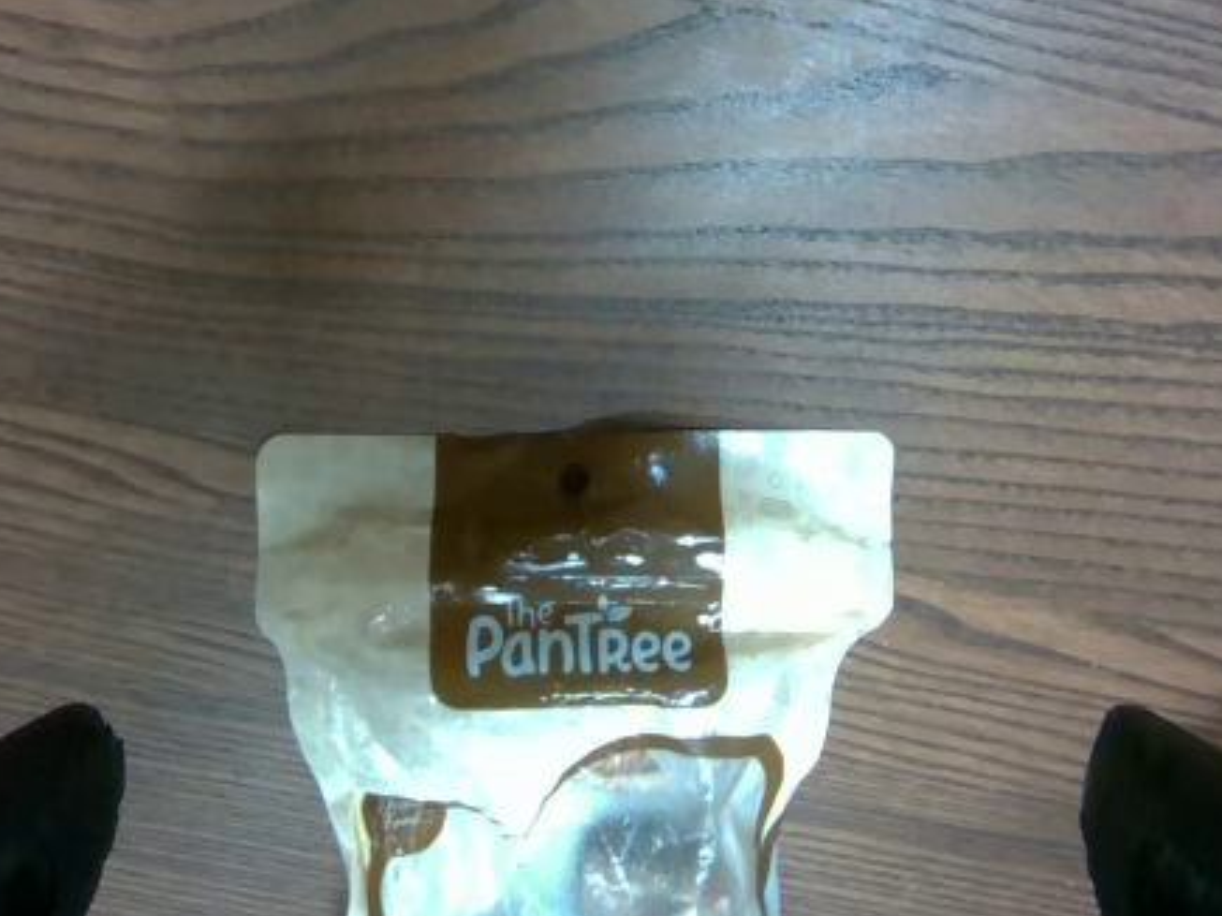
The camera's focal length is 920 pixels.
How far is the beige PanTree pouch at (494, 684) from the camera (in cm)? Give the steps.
Actual size ≈ 13.7 cm
Edge pixels: (290, 684), (832, 684)
Apparent size = 832 - 290 = 542 px
Depth = focal length · actual size / apparent size = 920 · 13.7 / 542 = 23.3 cm
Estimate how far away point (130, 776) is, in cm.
25.5
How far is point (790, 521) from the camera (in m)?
0.221
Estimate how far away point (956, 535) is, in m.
0.234
